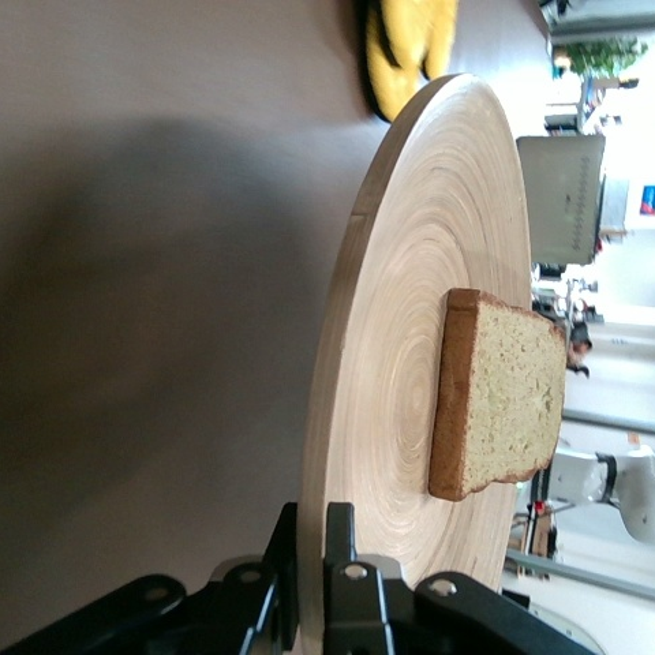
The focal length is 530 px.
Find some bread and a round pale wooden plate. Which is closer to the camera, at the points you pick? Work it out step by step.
Bread: pixel (502, 354), depth ≈ 28.8 cm
Round pale wooden plate: pixel (438, 221), depth ≈ 24.2 cm
Comparison: 24.2 < 28.8
Answer: round pale wooden plate
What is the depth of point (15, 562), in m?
0.172
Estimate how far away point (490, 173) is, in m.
0.268
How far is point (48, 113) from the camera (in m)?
0.165
